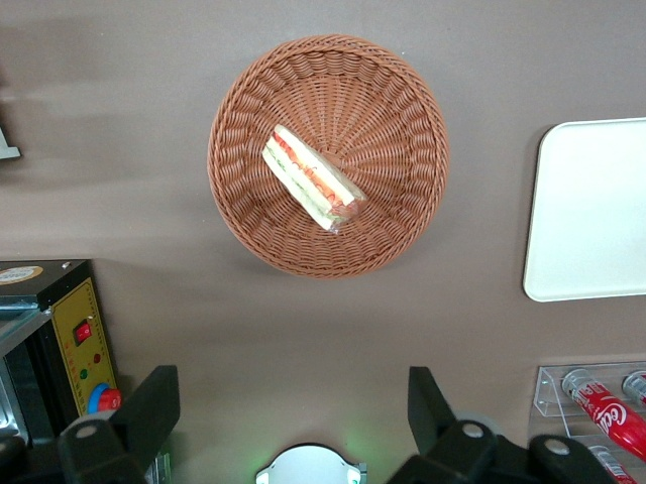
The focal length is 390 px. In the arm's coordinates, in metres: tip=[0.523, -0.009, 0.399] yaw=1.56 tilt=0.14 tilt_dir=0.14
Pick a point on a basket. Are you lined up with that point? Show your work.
Basket: at (341, 91)
Where the gripper would land: (308, 197)
Error right in the picture ≈ 0.045 m
Error up in the picture ≈ 0.136 m
Picture right, in the arm's axes = (cos(yaw), sin(yaw)) = (cos(1.56), sin(1.56)) = (0.011, 1.000)
Picture up, in the arm's axes = (-sin(yaw), cos(yaw)) = (-1.000, 0.011)
Move = error right · picture right + error up · picture up = 0.045 · (0.011, 1.000) + 0.136 · (-1.000, 0.011) = (-0.136, 0.046) m
New position = tip + move = (0.523, -0.009) + (-0.136, 0.046) = (0.387, 0.037) m
Length of the move = √((-0.136)² + 0.046²) = 0.144 m
Lined up (within 0.02 m)? 0.144 ≥ 0.02, so no
